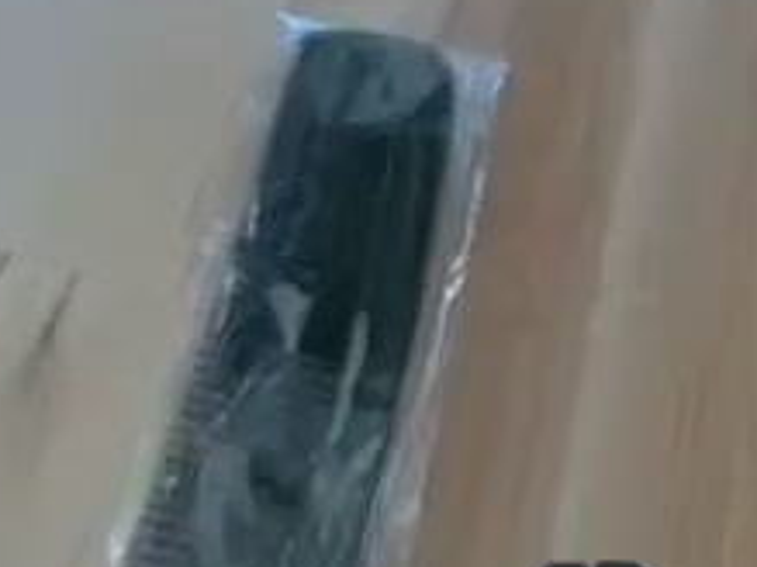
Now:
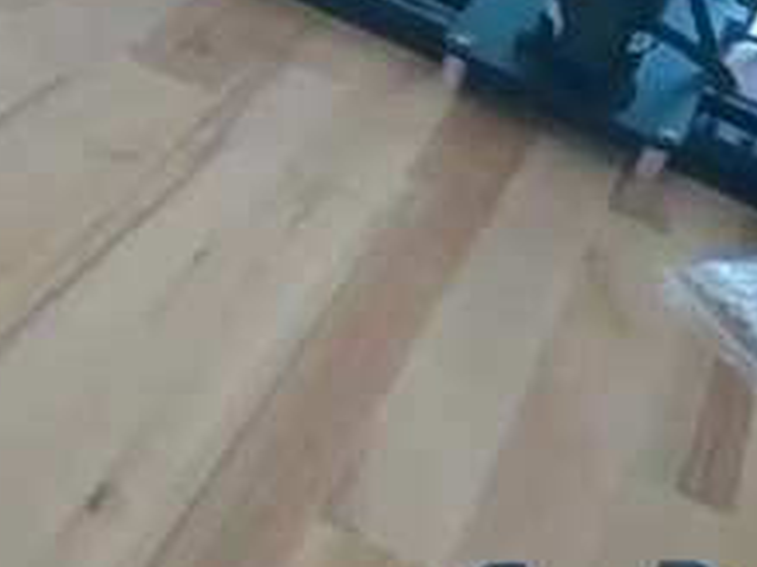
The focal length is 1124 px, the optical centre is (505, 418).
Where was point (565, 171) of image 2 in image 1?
out of view
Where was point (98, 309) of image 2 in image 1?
out of view
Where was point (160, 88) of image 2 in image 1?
out of view
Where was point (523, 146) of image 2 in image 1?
out of view
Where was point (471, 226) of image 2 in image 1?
out of view
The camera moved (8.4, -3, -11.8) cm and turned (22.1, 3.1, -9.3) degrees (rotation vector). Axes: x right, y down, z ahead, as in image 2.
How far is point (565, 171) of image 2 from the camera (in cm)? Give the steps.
In image 1: out of view, so can't triangulate
Depth ~ 53.4 cm
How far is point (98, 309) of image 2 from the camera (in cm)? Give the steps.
In image 1: out of view, so can't triangulate
Depth ~ 38.1 cm
